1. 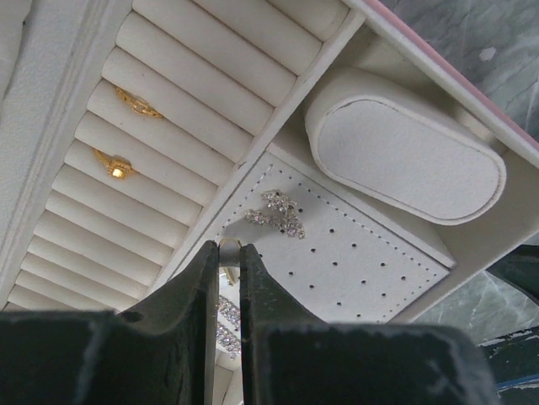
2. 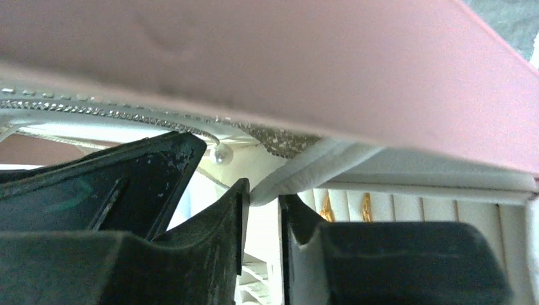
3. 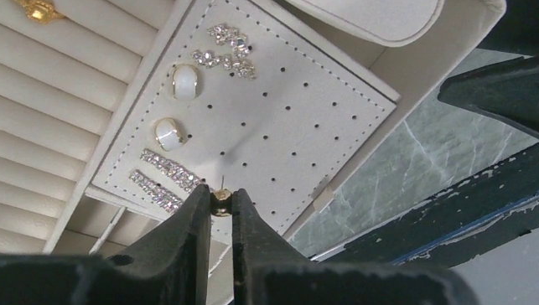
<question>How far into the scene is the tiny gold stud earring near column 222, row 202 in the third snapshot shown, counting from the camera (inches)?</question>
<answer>5.3 inches</answer>
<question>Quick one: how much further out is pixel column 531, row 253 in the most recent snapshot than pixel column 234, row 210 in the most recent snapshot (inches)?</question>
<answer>11.8 inches</answer>
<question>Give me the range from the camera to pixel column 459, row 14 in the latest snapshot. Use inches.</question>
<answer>6.0 inches</answer>
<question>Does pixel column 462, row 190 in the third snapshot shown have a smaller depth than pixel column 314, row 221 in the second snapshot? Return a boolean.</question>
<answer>False</answer>
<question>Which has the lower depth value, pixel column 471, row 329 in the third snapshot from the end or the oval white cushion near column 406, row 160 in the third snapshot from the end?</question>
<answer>The oval white cushion near column 406, row 160 in the third snapshot from the end</answer>
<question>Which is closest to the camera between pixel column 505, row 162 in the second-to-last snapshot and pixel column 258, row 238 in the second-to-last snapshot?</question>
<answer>Pixel column 505, row 162 in the second-to-last snapshot</answer>
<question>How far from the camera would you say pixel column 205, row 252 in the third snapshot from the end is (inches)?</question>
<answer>4.9 inches</answer>
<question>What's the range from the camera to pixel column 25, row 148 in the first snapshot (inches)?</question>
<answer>5.0 inches</answer>
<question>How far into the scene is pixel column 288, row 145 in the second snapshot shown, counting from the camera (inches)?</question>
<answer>4.7 inches</answer>
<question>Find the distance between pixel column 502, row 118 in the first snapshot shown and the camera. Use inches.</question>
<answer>4.7 inches</answer>
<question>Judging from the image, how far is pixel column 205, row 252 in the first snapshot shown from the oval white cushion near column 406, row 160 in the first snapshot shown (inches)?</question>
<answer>2.9 inches</answer>
